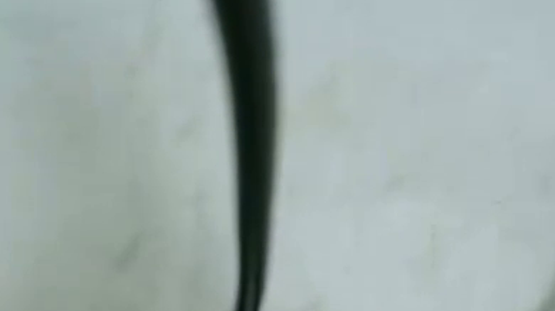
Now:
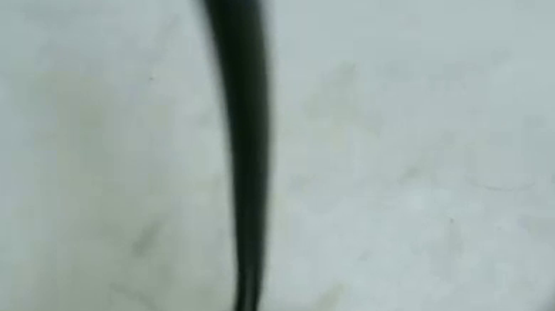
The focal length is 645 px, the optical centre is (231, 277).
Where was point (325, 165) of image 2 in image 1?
[310, 174]
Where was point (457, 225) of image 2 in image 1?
[441, 233]
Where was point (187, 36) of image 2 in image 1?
[172, 44]
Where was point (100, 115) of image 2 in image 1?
[86, 125]
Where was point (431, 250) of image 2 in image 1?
[416, 259]
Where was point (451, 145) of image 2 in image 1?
[435, 154]
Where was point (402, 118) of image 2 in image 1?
[386, 127]
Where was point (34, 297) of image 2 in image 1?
[21, 308]
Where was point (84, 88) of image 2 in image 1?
[70, 97]
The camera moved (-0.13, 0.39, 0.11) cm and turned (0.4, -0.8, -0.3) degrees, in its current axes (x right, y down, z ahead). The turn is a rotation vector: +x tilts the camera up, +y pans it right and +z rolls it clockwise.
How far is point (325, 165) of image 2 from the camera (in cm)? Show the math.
Match in image 1: (310, 174)
Lens distortion: small
Corrected for the turn = (310, 174) rotated by (-0.4, 0.8, 0.3) degrees = (320, 179)
Shift in y = 179 - 165 = 14 px
Pixels from centre = 179 - 277 = -98 px
Depth = (focal length * move down - pixels from centre * move ahead) / shift = (645 * 0.39 - (-98) * 0.11) / 14 = (251.55 - (-10.78)) / 14 = 262.33 / 14 = 18.7 cm
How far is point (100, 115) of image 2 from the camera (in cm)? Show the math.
Match in image 1: (86, 125)
Lens distortion: small
Corrected for the turn = (86, 125) rotated by (-0.4, 0.8, 0.3) degrees = (96, 129)
Shift in y = 129 - 115 = 14 px
Pixels from centre = 129 - 277 = -148 px
Depth = (focal length * move down - pixels from centre * move ahead) / shift = (645 * 0.39 - (-148) * 0.11) / 14 = (251.55 - (-16.28)) / 14 = 267.83 / 14 = 19.1 cm
